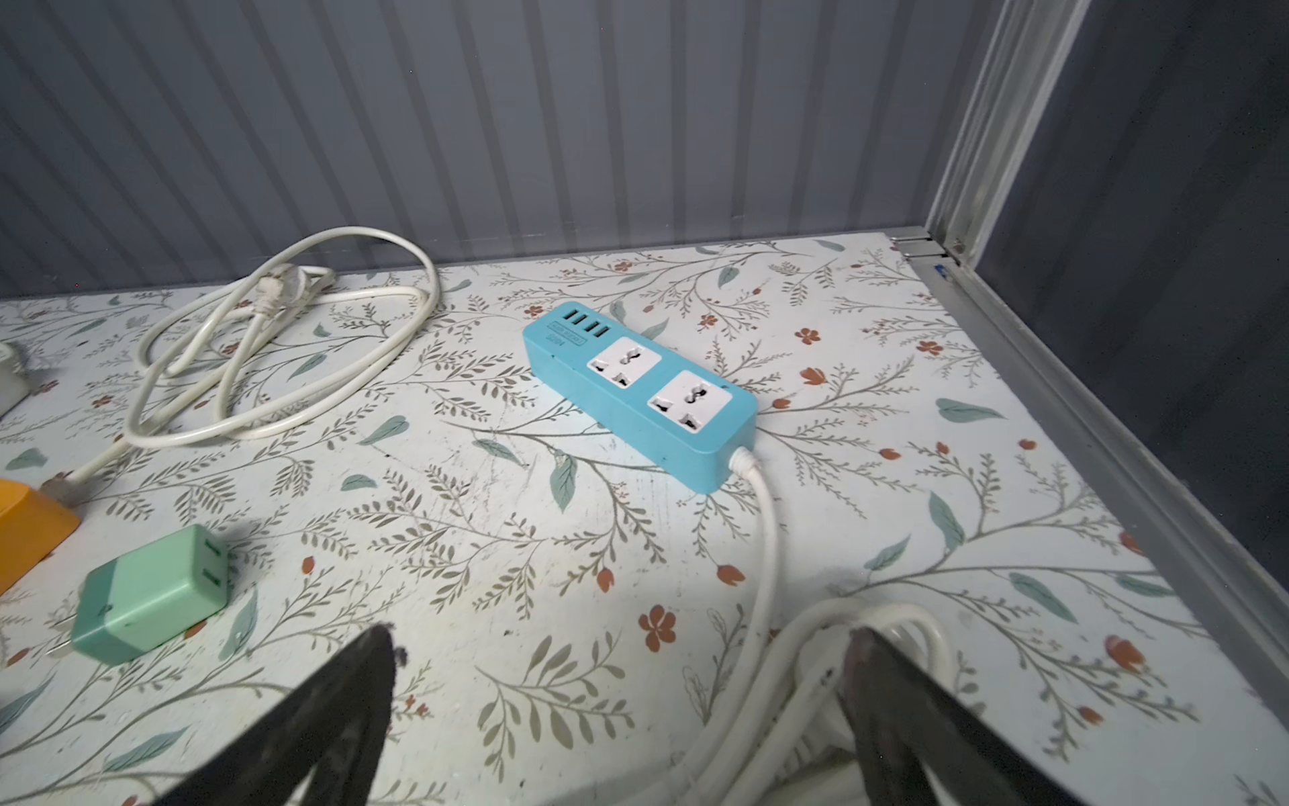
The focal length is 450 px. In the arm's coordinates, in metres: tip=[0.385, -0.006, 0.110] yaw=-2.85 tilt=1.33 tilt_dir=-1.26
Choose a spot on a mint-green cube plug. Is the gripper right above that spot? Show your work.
Mint-green cube plug: pixel (150, 594)
Going straight down, the gripper lands at: (647, 781)
Error right in the picture ≈ -0.218 m
Error up in the picture ≈ 0.058 m
Picture right, in the arm's axes = (cos(yaw), sin(yaw)) = (cos(-2.85), sin(-2.85)) = (-0.958, -0.287)
Picture up, in the arm's axes = (-sin(yaw), cos(yaw)) = (0.287, -0.958)
Move = error right · picture right + error up · picture up = -0.218 · (-0.958, -0.287) + 0.058 · (0.287, -0.958) = (0.225, 0.007) m
New position = tip + move = (0.385, -0.006) + (0.225, 0.007) = (0.610, 0.001) m
Distance to move = √(0.225² + 0.007²) = 0.225 m
Lined up (within 0.02 m)? 0.225 ≥ 0.02, so no
